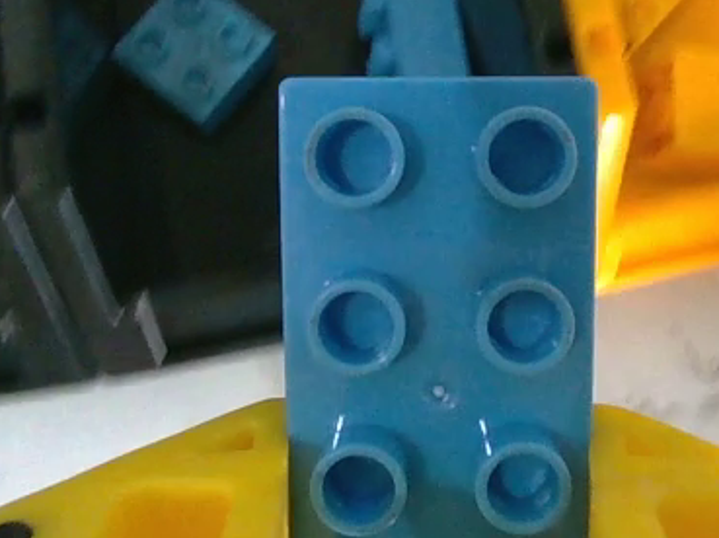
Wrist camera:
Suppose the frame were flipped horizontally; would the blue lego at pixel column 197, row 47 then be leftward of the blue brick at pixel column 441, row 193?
No
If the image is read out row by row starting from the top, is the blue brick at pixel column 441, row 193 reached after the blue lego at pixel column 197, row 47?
Yes
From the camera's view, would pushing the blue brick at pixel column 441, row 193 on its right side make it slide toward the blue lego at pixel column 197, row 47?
Yes
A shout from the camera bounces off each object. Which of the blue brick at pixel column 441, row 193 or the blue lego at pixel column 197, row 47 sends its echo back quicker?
The blue brick
